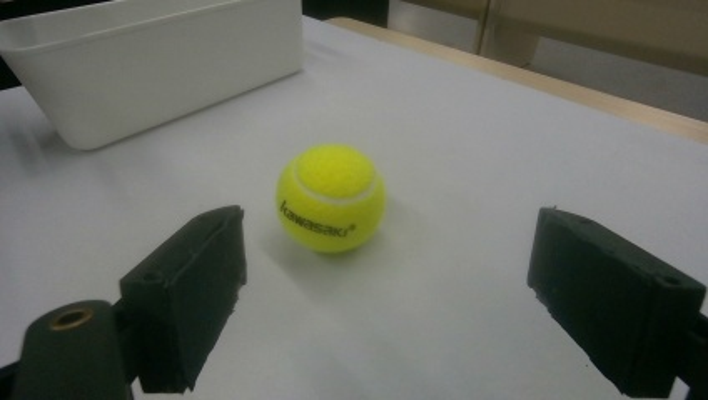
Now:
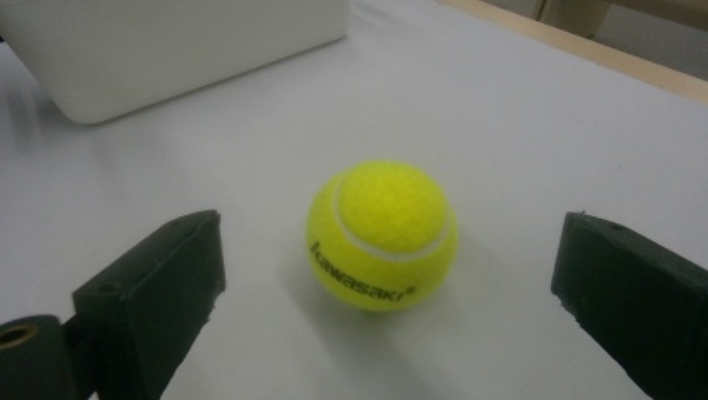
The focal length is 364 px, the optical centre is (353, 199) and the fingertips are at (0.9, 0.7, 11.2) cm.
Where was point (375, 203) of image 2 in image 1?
[322, 167]
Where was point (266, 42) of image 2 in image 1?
[237, 76]
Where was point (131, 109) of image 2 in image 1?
[125, 135]
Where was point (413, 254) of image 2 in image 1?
[350, 199]
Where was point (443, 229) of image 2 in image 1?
[371, 183]
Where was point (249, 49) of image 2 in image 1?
[224, 82]
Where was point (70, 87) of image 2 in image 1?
[75, 118]
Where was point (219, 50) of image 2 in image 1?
[200, 83]
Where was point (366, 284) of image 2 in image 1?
[320, 224]
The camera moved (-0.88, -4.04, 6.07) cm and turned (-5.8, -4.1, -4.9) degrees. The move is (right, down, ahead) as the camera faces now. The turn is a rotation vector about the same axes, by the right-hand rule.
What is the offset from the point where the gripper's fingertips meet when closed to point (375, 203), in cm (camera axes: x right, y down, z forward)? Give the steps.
In image 1: (322, 167)
Lens distortion: small
Corrected for the turn = (322, 167) rotated by (5.8, 4.1, 4.9) degrees = (352, 128)
Disparity in y = 128 - 203 = -75 px
Pixels from centre = 128 - 199 = -71 px
Depth = (focal length * move down - pixels from centre * move ahead) / disparity = (364 * (-4.04) - (-71) * 6.07) / (-75) = (-1470.56 - (-430.97)) / (-75) = -1039.59 / (-75) = 13.9 cm
Right of the camera = (x - centre x) * depth / focal length = (375 - 353) * 13.9 / 364 = 0.8 cm
Down from the camera = (y - centre y) * depth / focal length = (203 - 199) * 13.9 / 364 = 0.2 cm
From the fingertips = (right, down, depth) - fingertips = (0.8, 0.2, 13.9) - (0.9, 0.7, 11.2) = (-0.1, -0.5, 2.7) cm
Between the fingers? no
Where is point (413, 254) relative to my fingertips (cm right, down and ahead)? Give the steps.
In image 1: (350, 199)
Lens distortion: small
Corrected for the turn = (350, 199) rotated by (5.8, 4.1, 4.9) degrees = (378, 163)
Disparity in y = 163 - 254 = -91 px
Pixels from centre = 163 - 199 = -36 px
Depth = (focal length * move down - pixels from centre * move ahead) / disparity = (364 * (-4.04) - (-36) * 6.07) / (-91) = (-1470.56 - (-218.52)) / (-91) = -1252.04 / (-91) = 13.8 cm
Right of the camera = (x - centre x) * depth / focal length = (413 - 353) * 13.8 / 364 = 2.3 cm
Down from the camera = (y - centre y) * depth / focal length = (254 - 199) * 13.8 / 364 = 2.1 cm
From the fingertips = (right, down, depth) - fingertips = (2.3, 2.1, 13.8) - (0.9, 0.7, 11.2) = (1.4, 1.4, 2.6) cm
Between the fingers? no
